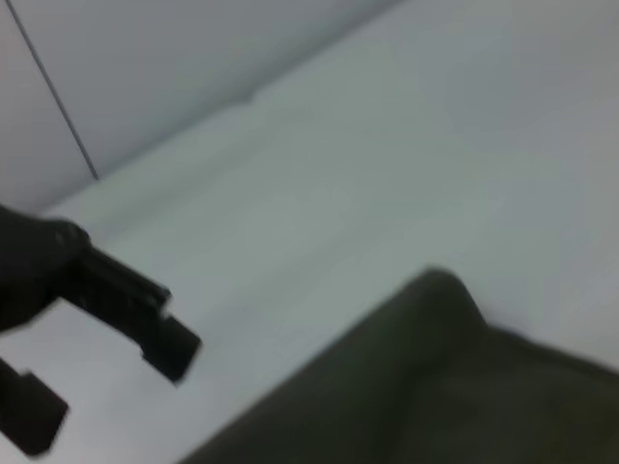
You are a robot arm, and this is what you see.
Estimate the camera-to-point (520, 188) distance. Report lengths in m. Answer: 0.554 metres
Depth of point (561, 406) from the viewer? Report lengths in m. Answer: 0.394 metres
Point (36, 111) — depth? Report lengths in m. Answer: 0.821 metres
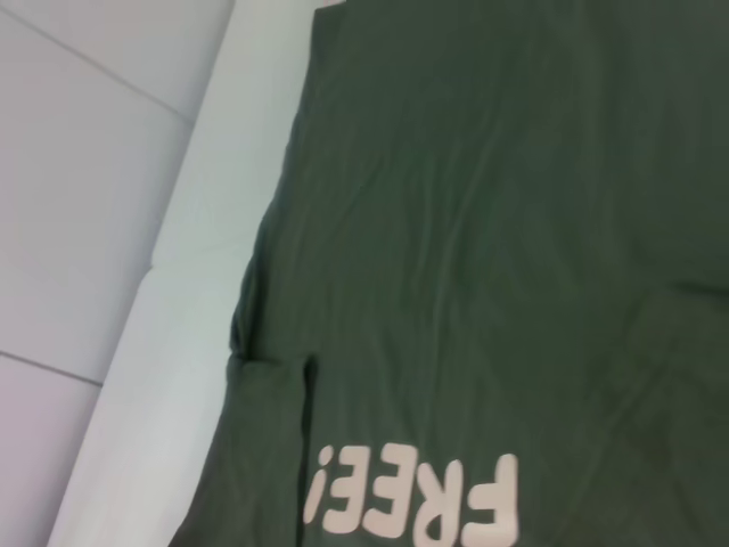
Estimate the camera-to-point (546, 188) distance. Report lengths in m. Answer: 0.417 metres
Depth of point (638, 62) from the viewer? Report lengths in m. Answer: 0.402 metres
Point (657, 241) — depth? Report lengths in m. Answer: 0.345 metres
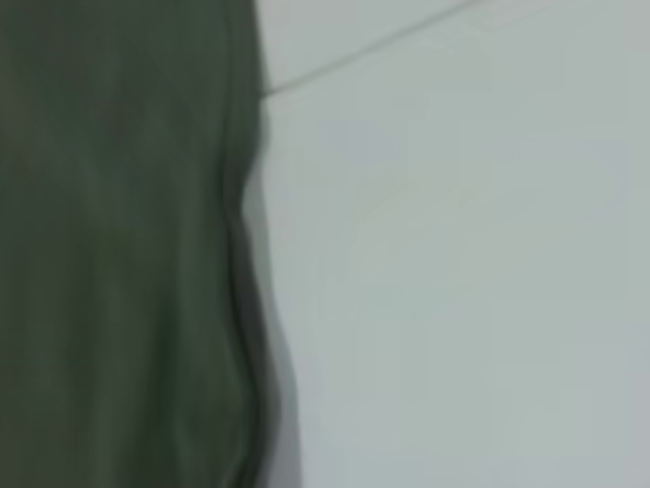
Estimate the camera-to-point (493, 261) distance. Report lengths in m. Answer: 0.315 metres
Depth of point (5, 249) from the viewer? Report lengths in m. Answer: 0.419 metres
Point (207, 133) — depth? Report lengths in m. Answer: 0.397 metres
